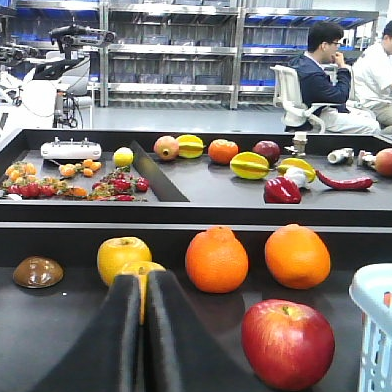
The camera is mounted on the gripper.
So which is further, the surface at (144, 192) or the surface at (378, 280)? The surface at (144, 192)
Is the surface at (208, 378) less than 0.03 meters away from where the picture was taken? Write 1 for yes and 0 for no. 0
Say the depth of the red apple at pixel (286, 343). Approximately 0.53 meters
